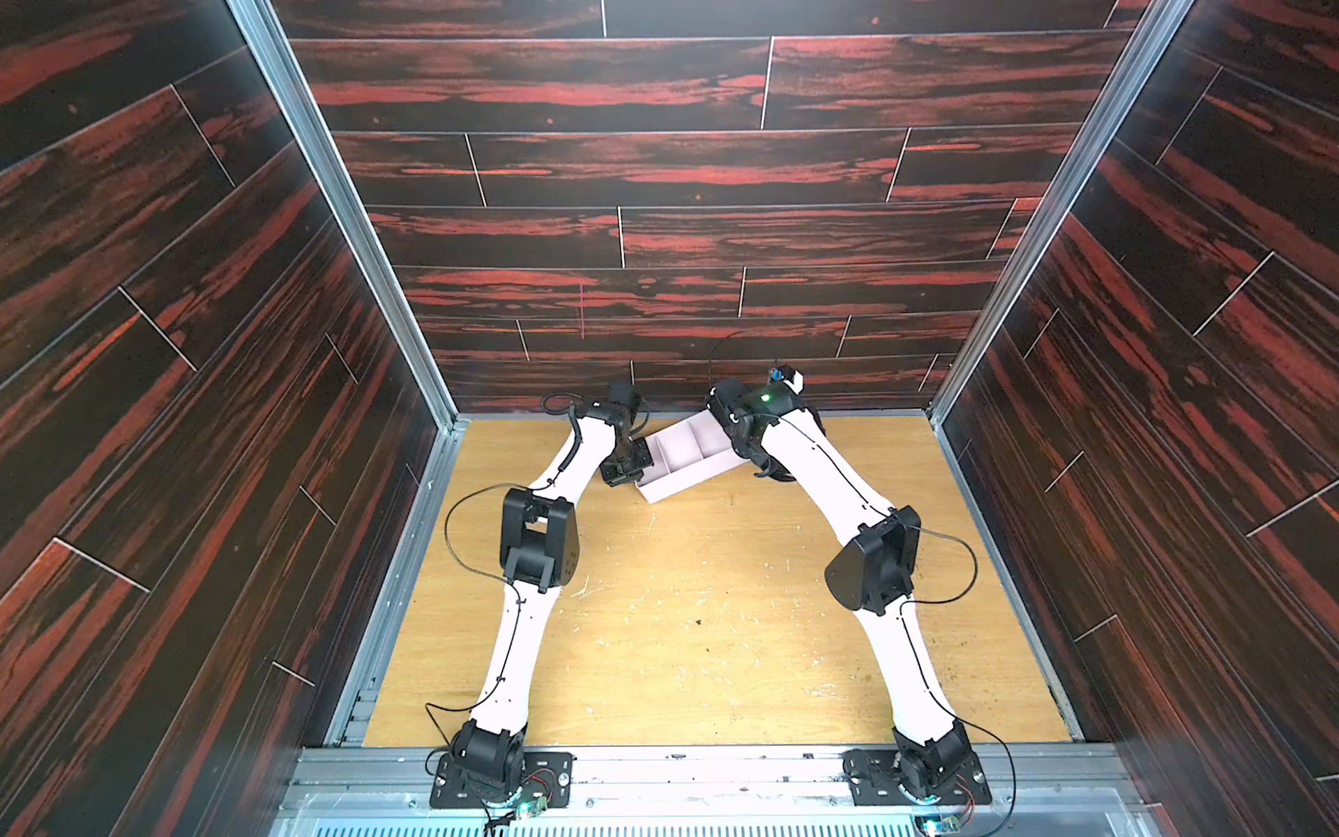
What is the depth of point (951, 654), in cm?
87.5
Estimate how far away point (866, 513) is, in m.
0.598
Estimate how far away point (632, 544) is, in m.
1.020
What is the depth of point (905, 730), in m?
0.663
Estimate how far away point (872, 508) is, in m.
0.597
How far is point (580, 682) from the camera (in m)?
0.850
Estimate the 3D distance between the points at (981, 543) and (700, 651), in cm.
59.4
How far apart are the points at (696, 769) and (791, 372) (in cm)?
62.9
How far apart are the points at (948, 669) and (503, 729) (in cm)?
70.8
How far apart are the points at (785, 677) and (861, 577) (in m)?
0.346
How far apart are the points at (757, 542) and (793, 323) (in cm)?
45.2
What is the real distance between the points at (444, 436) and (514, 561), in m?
0.696
